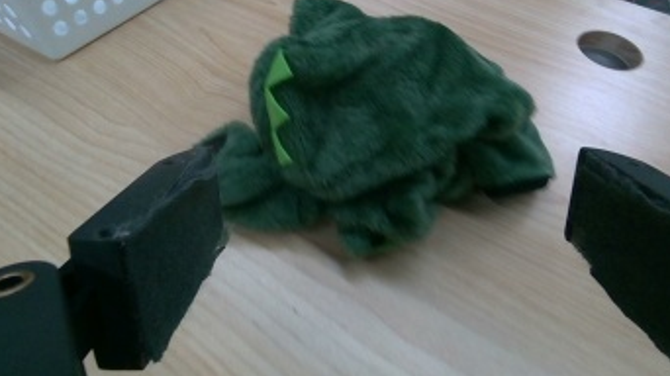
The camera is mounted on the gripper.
From this photo, how wide is the plush seen at [392, 130]?
(A) 15.6 centimeters
(B) 8.5 centimeters
A
Give me the depth of the plush seen at [392, 130].
(A) 31.0 centimeters
(B) 18.8 centimeters
B
